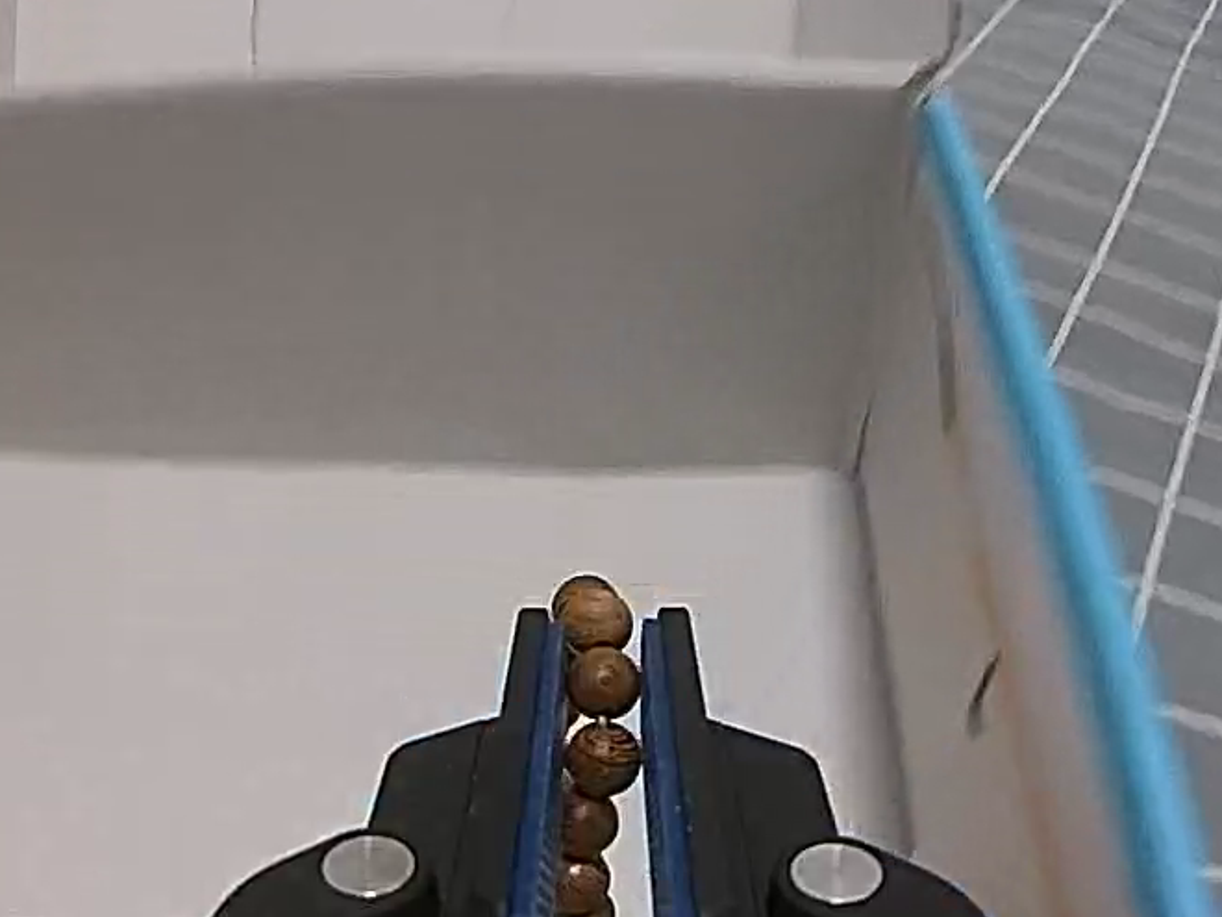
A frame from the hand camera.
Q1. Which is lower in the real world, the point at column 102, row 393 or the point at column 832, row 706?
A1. point at column 832, row 706

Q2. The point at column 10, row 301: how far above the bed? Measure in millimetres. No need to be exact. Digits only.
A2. 57

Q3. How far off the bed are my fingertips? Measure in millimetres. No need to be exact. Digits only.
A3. 111

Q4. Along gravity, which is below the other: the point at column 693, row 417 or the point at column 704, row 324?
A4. point at column 693, row 417

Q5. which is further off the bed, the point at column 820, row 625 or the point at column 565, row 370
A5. point at column 565, row 370

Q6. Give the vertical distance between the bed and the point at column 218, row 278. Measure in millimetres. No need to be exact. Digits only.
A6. 64

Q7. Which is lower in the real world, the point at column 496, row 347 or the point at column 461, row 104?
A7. point at column 496, row 347

